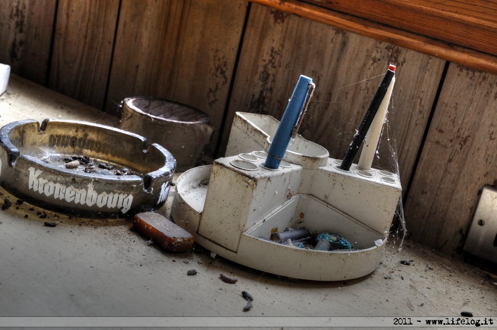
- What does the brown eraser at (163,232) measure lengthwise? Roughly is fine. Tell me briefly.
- Physically, the brown eraser at (163,232) is about 5 centimetres in length.
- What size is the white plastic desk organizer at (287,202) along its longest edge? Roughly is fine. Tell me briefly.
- The real-world length of the white plastic desk organizer at (287,202) comes to approximately 18 centimetres.
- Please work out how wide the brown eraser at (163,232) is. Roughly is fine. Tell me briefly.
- The brown eraser at (163,232) is approximately 2 centimetres in width.
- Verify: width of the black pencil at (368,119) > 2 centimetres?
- nope
